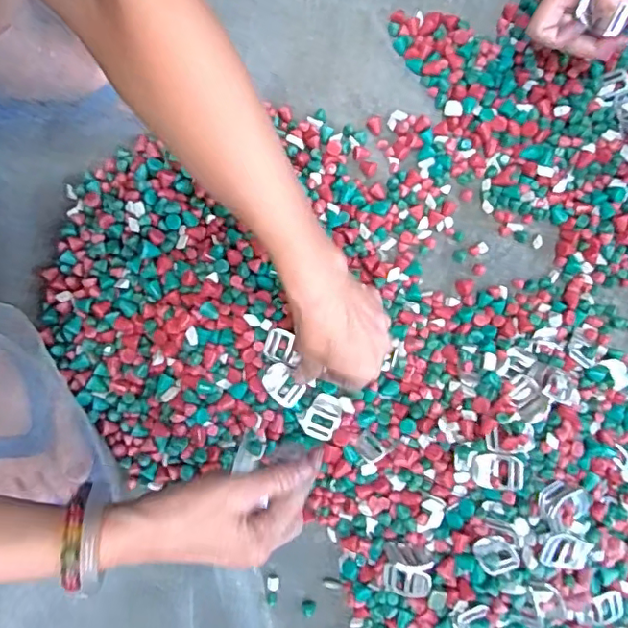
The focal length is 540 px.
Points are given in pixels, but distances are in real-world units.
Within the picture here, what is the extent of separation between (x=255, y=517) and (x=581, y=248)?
381 millimetres

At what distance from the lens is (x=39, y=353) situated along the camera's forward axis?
44.0 centimetres

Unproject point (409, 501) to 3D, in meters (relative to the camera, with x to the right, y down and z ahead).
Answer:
(0.080, 0.157, 0.450)

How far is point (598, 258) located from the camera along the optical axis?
500 mm

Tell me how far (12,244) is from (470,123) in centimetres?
43.8

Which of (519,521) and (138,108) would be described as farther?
(519,521)

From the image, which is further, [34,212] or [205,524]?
[34,212]

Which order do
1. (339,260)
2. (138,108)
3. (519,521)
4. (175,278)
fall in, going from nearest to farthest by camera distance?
(138,108) < (339,260) < (519,521) < (175,278)

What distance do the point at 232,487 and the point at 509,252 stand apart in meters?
0.334

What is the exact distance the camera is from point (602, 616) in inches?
16.70

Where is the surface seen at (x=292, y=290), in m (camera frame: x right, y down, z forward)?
(-0.014, -0.015, 0.347)

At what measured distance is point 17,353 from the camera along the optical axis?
431 mm

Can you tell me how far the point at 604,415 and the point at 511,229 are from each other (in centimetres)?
18.5

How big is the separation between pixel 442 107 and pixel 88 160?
337 millimetres

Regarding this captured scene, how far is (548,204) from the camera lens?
1.661 ft

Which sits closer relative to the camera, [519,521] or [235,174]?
[235,174]

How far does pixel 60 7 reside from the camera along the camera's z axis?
10.69 inches

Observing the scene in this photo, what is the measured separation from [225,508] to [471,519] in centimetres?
20.8

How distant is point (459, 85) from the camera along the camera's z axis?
510 millimetres

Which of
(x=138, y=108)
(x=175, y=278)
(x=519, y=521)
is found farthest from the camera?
(x=175, y=278)

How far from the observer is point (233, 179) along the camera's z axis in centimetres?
31.3

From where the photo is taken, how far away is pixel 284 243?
333 millimetres

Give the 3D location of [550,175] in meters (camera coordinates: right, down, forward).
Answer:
(0.223, -0.131, 0.506)
